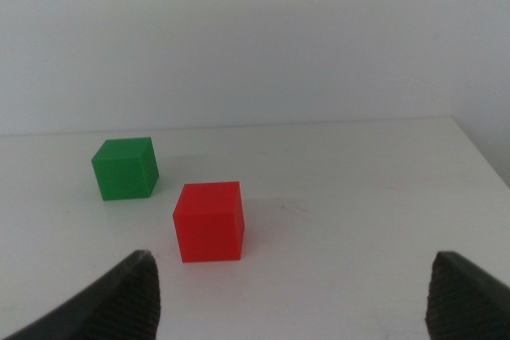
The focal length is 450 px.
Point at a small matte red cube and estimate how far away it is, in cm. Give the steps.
Position in the image: (209, 223)
Edge pixels: (207, 183), (210, 261)
Size in the image = sqrt((210 - 207)**2 + (261 - 183)**2) = 78 px
True size ~ 6.7 cm
Distance = focal length * true size / size in the image = 450 * 6.7 / 78 = 38.7 cm
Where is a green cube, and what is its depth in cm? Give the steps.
Position in the image: (126, 168)
Edge pixels: (95, 171), (157, 166)
Size in the image = sqrt((157 - 95)**2 + (171 - 166)**2) = 62 px
True size ~ 6.9 cm
Distance = focal length * true size / size in the image = 450 * 6.9 / 62 = 50.1 cm
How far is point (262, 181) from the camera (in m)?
0.507
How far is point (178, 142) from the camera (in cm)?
60.8
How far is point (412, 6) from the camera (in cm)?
57.5
